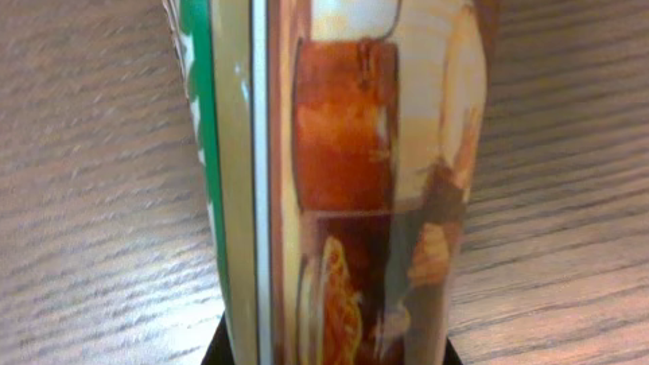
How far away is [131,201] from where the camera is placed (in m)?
0.117

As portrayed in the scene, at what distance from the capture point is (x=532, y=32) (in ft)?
0.354

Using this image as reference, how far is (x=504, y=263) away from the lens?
0.384ft

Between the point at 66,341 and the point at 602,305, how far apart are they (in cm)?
14.8

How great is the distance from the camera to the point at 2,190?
118 millimetres

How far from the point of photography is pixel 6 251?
0.120 metres

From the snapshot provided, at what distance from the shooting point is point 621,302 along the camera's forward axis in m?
0.118

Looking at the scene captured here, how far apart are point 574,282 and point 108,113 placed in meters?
0.132

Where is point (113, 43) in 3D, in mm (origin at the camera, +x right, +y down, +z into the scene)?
(-54, -36, 112)

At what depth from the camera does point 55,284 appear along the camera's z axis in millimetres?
121

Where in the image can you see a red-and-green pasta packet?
(354, 132)

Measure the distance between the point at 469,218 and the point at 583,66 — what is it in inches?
1.92

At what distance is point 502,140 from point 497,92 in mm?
13

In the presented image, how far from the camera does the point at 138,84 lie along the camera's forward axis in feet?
0.371

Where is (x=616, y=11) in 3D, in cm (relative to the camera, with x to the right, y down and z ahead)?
(7.4, -4.4, 10.7)
